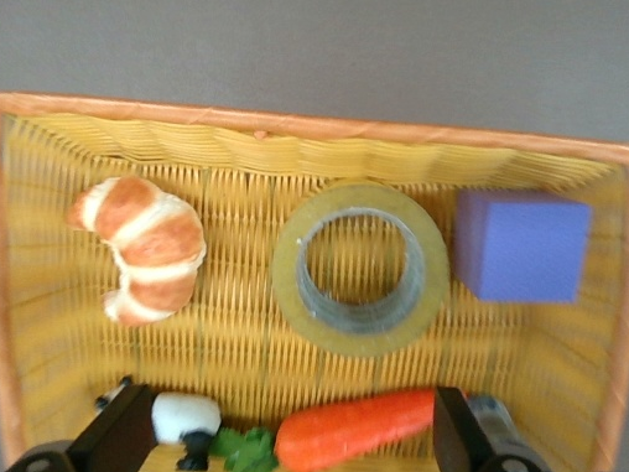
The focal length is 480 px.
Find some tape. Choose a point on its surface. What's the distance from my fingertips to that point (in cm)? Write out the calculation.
Where the fingertips would meet: pixel (291, 414), depth ≈ 16.4 cm
Tape: pixel (377, 327), depth ≈ 31.7 cm
Forward = object depth - fingertip depth = 31.7 - 16.4 = 15.3 cm
Right of the fingertips ≈ 4.7 cm
Down from the fingertips ≈ 0.0 cm
Straight-line distance = √(forward² + right² + down²) = √(15.3² + 4.7² + 0.0²) = 16.0 cm
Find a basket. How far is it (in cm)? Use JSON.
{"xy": [556, 361], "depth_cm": 34.0}
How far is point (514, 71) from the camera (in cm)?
33.1
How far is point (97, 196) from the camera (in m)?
0.30
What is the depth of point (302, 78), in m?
0.33
